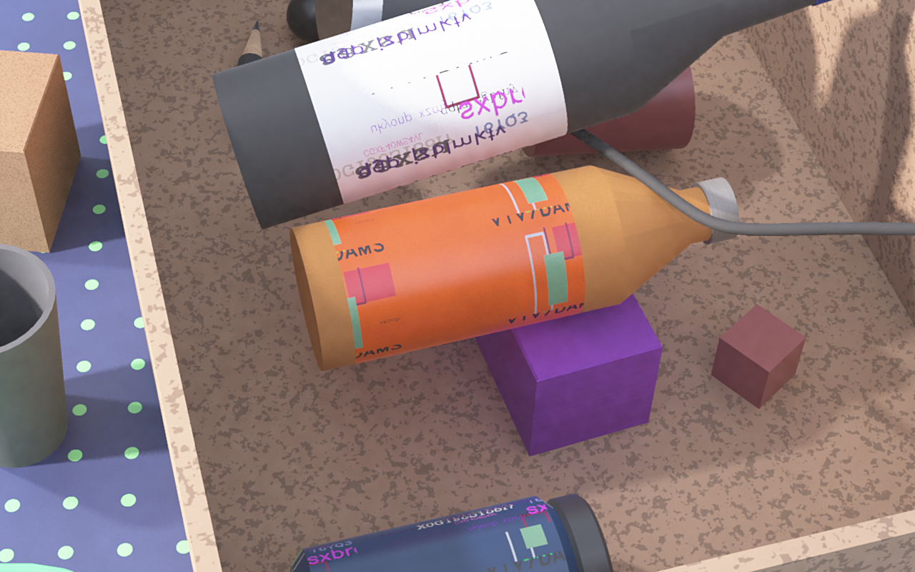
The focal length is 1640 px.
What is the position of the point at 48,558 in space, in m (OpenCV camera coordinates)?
(-0.191, 0.128, 0.767)

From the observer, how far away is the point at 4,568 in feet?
2.429

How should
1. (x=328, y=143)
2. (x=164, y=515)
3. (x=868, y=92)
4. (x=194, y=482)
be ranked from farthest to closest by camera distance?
(x=868, y=92) → (x=164, y=515) → (x=328, y=143) → (x=194, y=482)

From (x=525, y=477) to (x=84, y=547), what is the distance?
0.212m

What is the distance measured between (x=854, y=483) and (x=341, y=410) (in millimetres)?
256

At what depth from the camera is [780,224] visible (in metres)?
0.723

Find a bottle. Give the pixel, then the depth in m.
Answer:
[489, 259], 0.729 m

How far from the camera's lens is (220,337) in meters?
0.851

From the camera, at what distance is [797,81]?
951 millimetres

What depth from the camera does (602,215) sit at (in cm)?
73.9

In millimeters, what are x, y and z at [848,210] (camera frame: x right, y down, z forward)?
(219, -42, 918)

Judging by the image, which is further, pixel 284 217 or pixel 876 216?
pixel 876 216

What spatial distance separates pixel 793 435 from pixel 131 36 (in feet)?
1.534

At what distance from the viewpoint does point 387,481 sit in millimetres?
796

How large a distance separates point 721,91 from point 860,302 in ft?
0.565

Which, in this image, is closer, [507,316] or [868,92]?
[507,316]

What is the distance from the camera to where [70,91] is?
97.2 cm

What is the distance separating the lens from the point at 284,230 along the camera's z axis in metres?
0.900
